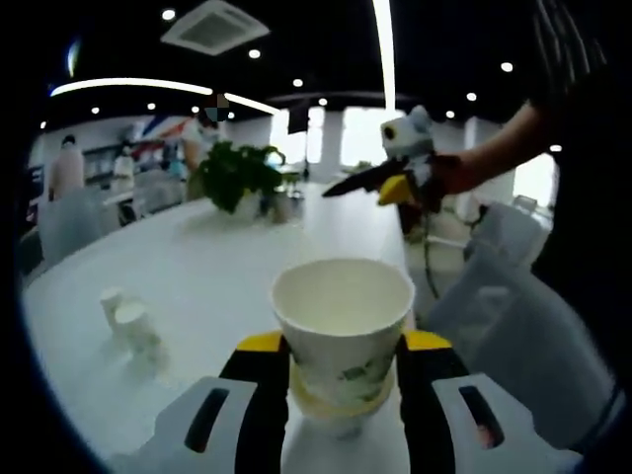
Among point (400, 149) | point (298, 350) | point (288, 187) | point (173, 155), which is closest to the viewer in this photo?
point (298, 350)

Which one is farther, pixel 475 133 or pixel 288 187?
pixel 475 133

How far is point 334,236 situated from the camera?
642mm

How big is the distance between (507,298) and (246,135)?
7115 mm

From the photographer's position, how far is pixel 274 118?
5.275 metres

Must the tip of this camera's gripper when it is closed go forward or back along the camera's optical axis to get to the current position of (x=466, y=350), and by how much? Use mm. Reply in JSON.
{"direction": "forward", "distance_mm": 82}

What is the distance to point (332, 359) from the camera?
0.078m

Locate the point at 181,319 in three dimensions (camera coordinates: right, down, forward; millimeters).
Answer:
(-252, 124, 253)

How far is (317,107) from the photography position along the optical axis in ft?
16.094

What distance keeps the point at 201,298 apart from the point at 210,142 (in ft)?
4.400

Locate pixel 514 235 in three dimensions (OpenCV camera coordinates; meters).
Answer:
(0.958, -0.038, 0.837)

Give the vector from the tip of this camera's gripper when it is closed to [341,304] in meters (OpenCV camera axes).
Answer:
(0.005, -0.013, 0.000)

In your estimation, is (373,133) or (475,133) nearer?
(475,133)

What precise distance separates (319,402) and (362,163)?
4376 mm

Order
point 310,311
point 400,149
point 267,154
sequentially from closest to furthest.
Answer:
point 310,311
point 400,149
point 267,154

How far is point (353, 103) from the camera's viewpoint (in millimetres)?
4680

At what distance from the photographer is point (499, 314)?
18.4 cm

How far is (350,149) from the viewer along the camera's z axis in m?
5.150

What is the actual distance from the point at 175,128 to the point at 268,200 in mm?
5524

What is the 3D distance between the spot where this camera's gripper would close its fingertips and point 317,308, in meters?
0.015

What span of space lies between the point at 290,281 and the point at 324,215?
77.2 centimetres

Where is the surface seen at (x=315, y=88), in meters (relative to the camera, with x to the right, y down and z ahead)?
(-0.514, -3.582, 3.914)

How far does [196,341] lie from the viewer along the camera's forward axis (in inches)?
8.83

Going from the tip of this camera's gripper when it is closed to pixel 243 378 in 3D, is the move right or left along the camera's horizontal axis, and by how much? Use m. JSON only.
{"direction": "left", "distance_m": 0.035}

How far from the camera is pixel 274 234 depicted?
63.0 centimetres

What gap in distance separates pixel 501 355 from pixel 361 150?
218.41 inches
